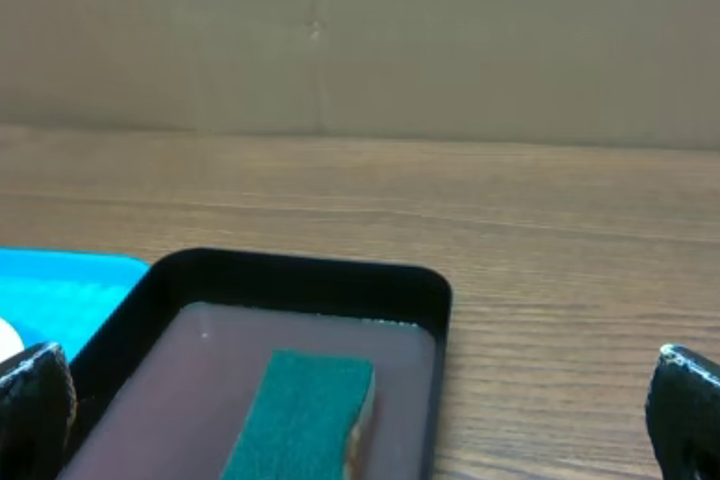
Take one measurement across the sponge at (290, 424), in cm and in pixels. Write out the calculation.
Real span ≈ 5.0 cm
Edges: (248, 412), (350, 442)
Apparent span = sqrt((350 - 248)^2 + (442 - 412)^2) = 106 px
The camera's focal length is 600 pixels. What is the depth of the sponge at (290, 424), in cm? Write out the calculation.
Depth = focal length * real span / apparent span = 600 * 5.0 / 106 = 28.3 cm
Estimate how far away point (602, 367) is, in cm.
33.3
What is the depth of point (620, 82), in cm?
56.6
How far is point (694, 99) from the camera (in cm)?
55.9
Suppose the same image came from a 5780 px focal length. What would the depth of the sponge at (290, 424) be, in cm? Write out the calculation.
Depth = focal length * real span / apparent span = 5780 * 5.0 / 106 = 272.6 cm
